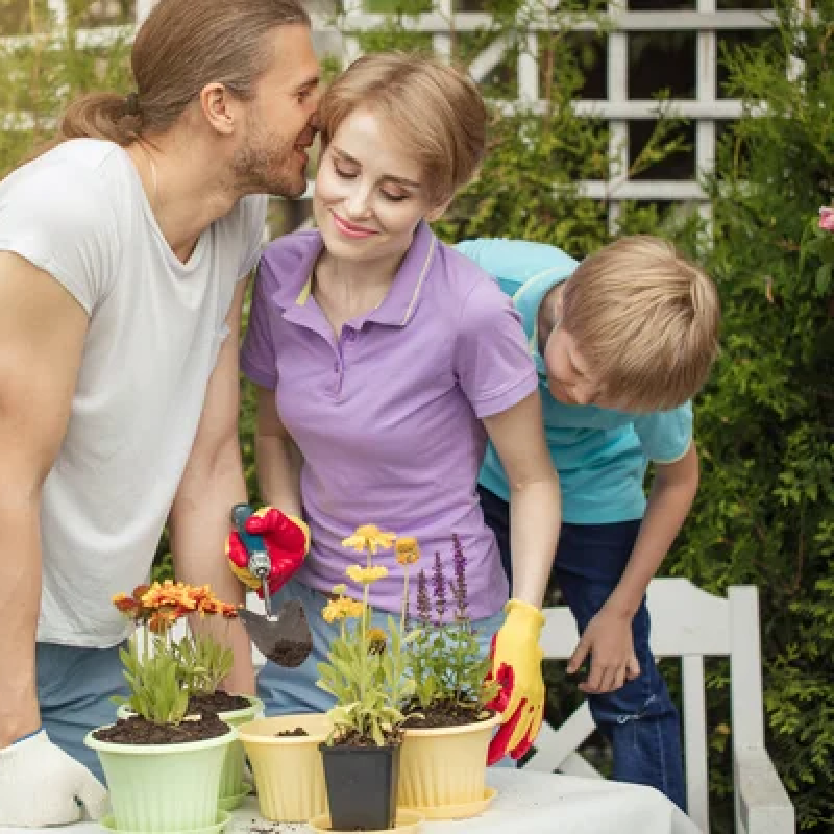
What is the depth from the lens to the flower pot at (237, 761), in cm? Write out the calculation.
Edge pixels: (247, 697), (229, 811)
Real span across the line of sight ≈ 11.6 cm
Apparent span = √((247 - 229)² + (811 - 697)²) = 115 px
Focal length ≈ 3380 px
Distance = focal length × real span / apparent span = 3380 × 11.6 / 115 = 340.9 cm
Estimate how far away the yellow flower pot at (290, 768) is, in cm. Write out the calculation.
Edge pixels: (284, 715), (284, 823)
Real span across the line of sight ≈ 10.6 cm
Apparent span = 823 - 715 = 108 px
Distance = focal length × real span / apparent span = 3380 × 10.6 / 108 = 331.7 cm
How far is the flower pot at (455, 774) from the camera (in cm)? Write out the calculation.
Edge pixels: (448, 726), (448, 819)
Real span across the line of sight ≈ 9.2 cm
Apparent span = 819 - 726 = 93 px
Distance = focal length × real span / apparent span = 3380 × 9.2 / 93 = 334.4 cm
